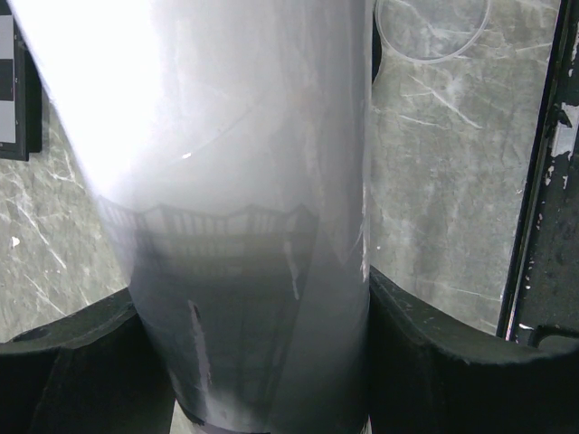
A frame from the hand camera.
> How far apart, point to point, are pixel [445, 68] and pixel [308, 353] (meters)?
The distance is about 0.217 meters.
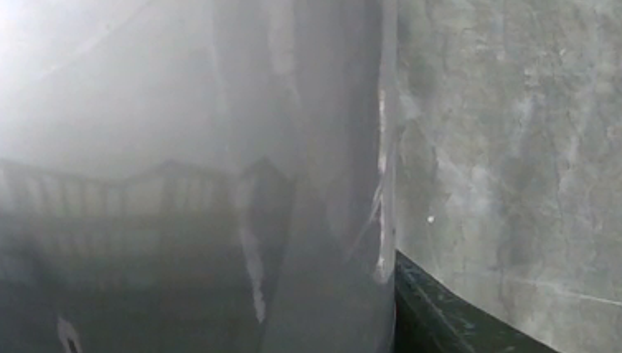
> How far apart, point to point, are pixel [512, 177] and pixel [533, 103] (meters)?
The distance is about 0.027 meters.
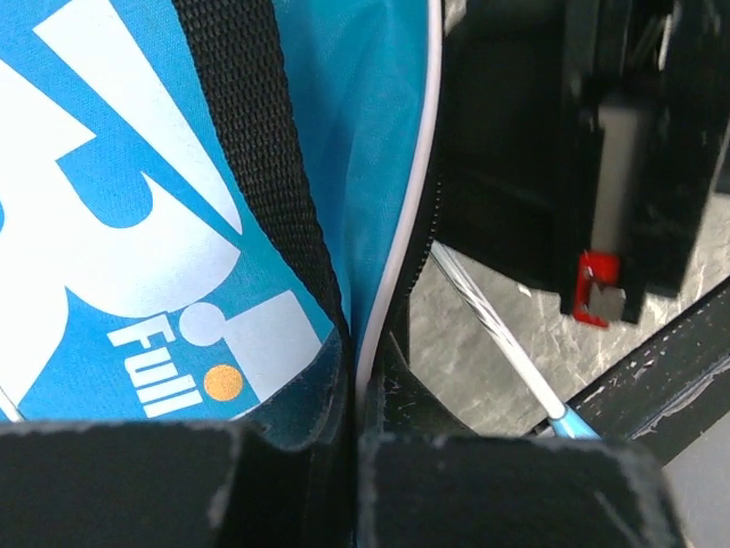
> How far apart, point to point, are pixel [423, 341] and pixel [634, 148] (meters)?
The distance is about 0.291 meters.
